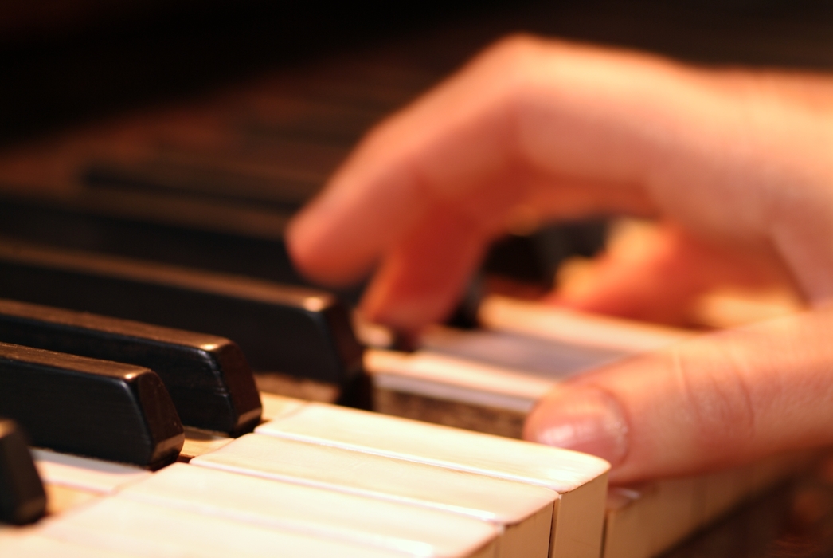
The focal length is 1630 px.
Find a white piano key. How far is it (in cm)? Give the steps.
Position in the image: (437, 446)
Opposite edges: (260, 426), (604, 473)
Span in pixels = sqrt((604 - 260)^2 + (473 - 426)^2) = 347 px
True span: about 4.6 cm
Distance from the camera = focal length * true span / span in pixels = 1630 * 4.6 / 347 = 21.6 cm
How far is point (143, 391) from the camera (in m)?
0.204
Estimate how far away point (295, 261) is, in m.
0.311
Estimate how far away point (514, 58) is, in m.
0.320
